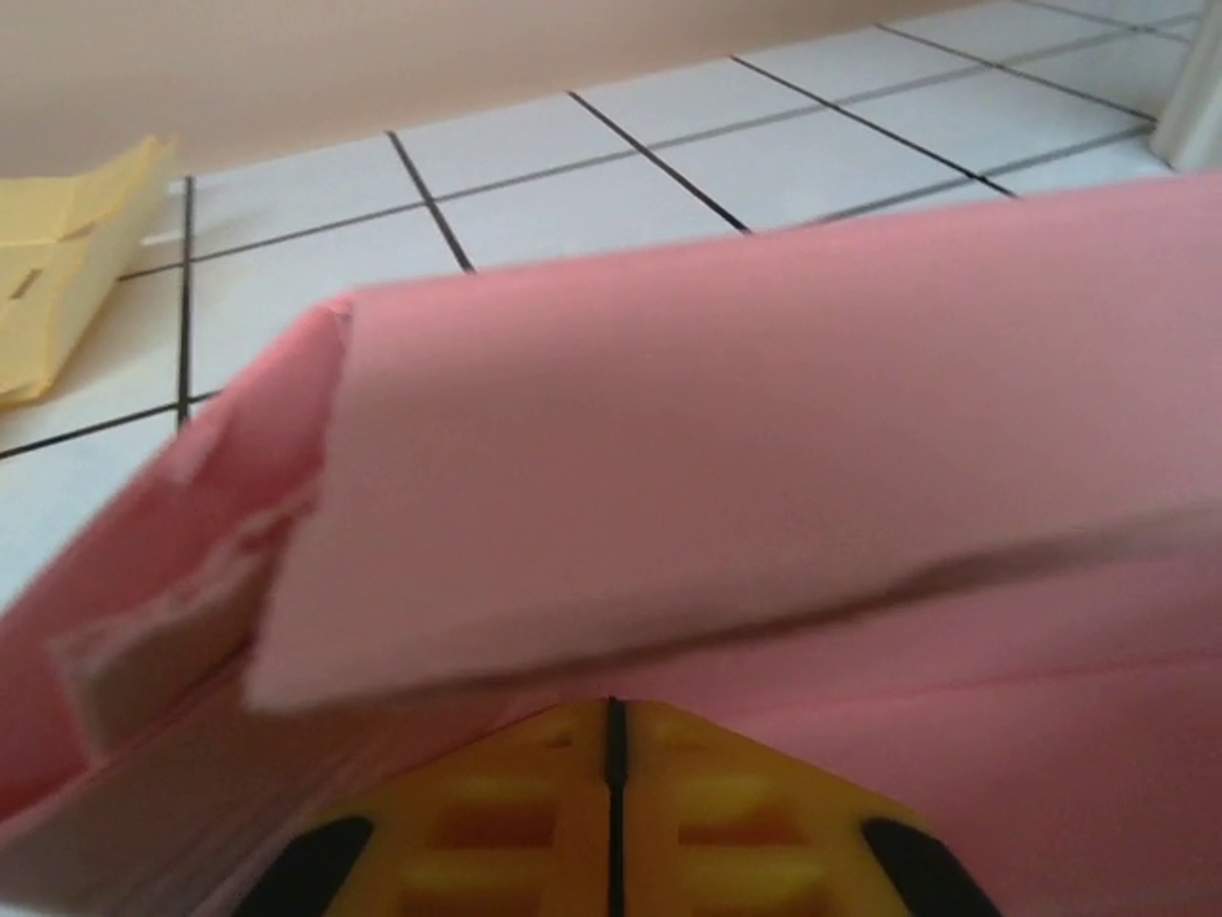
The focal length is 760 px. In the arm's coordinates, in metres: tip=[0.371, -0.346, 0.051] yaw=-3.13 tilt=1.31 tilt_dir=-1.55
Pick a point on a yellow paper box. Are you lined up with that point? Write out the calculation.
Yellow paper box: at (69, 230)
Where the gripper would land if lowered vertically: (633, 868)
Error right in the image ≈ -0.220 m
Error up in the image ≈ 0.239 m
Image right, in the arm's axes = (cos(yaw), sin(yaw)) = (cos(-3.13), sin(-3.13)) = (-1.000, -0.012)
Image up, in the arm's axes = (-sin(yaw), cos(yaw)) = (0.012, -1.000)
Move = error right × image right + error up × image up = -0.220 × (-1.000, -0.012) + 0.239 × (0.012, -1.000) = (0.223, -0.236) m
Goal = tip + move = (0.371, -0.346) + (0.223, -0.236) = (0.594, -0.582) m
Distance to move = √(0.223² + (-0.236)²) = 0.325 m
Lined up (within 0.02 m)? 0.325 ≥ 0.02, so no
